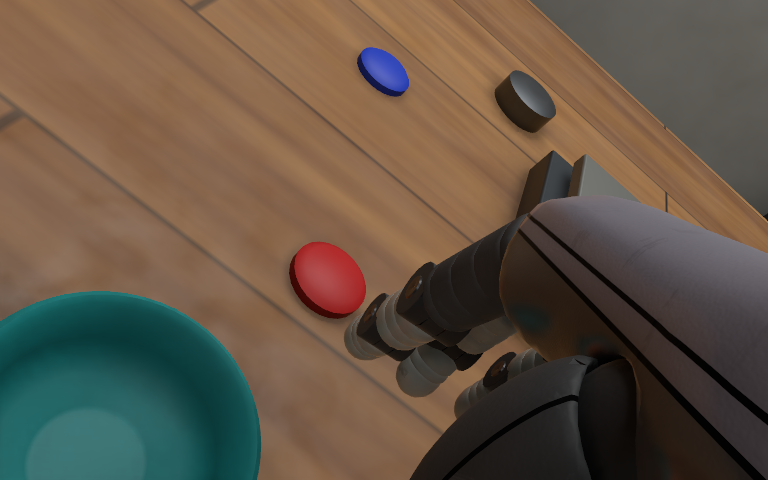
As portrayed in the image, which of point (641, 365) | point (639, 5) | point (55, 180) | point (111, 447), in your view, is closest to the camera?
point (641, 365)

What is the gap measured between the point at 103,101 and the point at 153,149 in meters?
0.030

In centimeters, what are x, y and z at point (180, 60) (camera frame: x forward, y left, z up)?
(33.4, 10.2, 9.0)

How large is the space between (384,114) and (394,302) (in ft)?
0.844

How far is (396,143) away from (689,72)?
8.058ft

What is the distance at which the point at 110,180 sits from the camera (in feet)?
0.887

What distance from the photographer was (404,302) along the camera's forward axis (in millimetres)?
166

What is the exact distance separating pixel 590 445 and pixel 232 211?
9.69 inches

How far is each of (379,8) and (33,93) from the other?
27.9cm

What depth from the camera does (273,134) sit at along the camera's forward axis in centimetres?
34.4

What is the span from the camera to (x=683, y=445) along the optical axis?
0.060 metres

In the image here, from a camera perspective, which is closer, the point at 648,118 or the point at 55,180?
the point at 55,180

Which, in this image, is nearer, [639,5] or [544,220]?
[544,220]

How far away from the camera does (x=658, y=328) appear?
0.238 ft

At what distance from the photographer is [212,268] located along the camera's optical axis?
0.276 m

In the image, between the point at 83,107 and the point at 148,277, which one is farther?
the point at 83,107

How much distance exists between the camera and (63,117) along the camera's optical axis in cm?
27.4

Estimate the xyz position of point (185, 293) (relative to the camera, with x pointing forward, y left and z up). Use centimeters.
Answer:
(26.2, 7.8, -2.1)

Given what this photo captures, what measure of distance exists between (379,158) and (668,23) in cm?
240.8

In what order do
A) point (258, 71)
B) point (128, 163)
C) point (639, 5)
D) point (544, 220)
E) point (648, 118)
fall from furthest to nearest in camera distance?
point (639, 5) → point (648, 118) → point (258, 71) → point (128, 163) → point (544, 220)

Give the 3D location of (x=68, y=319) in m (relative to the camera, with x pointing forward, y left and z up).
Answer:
(0.198, 0.094, -0.024)

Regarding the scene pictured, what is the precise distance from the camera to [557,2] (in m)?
2.507

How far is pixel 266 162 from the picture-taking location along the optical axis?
32.9 cm
